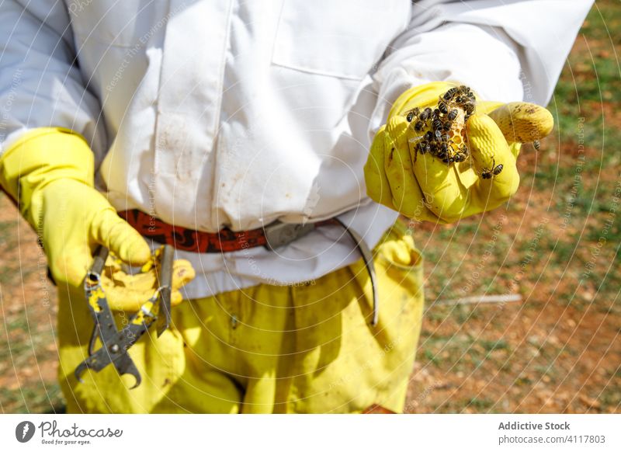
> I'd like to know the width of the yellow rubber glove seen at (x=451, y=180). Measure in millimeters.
Best guess: 133 millimeters.
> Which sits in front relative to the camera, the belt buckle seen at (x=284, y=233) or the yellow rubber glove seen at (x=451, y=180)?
Pretty sure it's the yellow rubber glove.
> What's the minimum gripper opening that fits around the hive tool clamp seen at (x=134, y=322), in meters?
Looks like 0.087 meters.
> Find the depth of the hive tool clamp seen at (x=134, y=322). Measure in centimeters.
Depth: 99.9 centimeters.
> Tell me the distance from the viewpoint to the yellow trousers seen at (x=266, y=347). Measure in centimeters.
About 106.5 centimeters from the camera.
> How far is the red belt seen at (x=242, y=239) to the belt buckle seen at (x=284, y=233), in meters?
That's roughly 0.048 meters.
